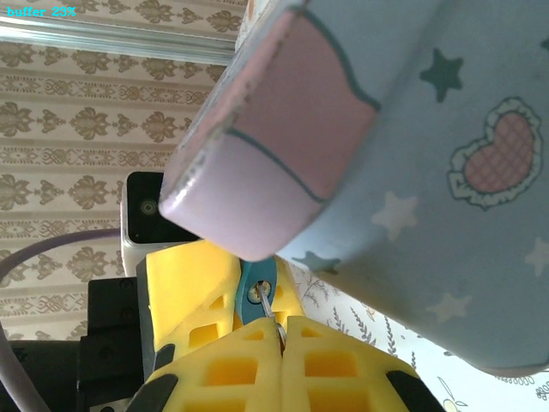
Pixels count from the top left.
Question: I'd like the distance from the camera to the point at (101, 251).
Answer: Roughly 66.0 cm.

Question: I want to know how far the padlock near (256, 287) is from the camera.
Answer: Roughly 10.7 cm.

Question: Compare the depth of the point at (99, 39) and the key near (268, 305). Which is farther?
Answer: the point at (99, 39)

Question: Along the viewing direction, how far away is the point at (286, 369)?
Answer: Maybe 6.4 cm.

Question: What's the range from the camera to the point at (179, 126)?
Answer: The camera is 73.2 cm from the point at (179, 126).

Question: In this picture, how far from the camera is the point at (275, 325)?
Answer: Approximately 8.3 cm.

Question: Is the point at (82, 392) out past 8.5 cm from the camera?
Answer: Yes

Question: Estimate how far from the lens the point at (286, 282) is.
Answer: Looks like 11.5 cm.

